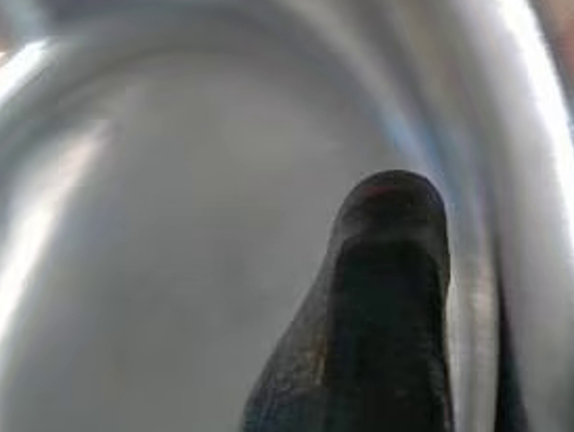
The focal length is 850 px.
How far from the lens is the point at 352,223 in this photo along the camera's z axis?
0.083m

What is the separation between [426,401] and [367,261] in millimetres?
17

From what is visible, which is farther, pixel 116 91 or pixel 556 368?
pixel 116 91

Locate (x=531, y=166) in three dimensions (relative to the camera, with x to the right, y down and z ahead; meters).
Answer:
(0.023, -0.005, 0.079)

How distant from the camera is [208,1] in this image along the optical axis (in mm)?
144

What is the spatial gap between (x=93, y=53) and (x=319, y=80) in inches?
2.01

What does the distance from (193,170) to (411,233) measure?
0.249ft

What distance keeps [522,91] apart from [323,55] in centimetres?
5.4

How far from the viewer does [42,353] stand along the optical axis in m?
0.159

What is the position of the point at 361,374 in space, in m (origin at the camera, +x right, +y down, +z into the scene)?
(0.005, 0.011, 0.062)

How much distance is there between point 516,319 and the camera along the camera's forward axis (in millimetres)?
72

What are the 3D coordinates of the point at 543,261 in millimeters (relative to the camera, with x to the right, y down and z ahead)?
(23, 4, 73)

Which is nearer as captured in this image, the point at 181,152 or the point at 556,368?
the point at 556,368

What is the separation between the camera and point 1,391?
0.533 feet

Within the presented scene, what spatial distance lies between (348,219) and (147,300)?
6.9cm

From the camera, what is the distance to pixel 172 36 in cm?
15.2

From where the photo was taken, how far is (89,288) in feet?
0.515

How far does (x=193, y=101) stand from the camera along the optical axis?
0.151 metres

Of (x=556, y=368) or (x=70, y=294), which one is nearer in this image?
(x=556, y=368)

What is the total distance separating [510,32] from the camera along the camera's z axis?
86 mm

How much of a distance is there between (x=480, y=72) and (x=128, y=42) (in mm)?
90
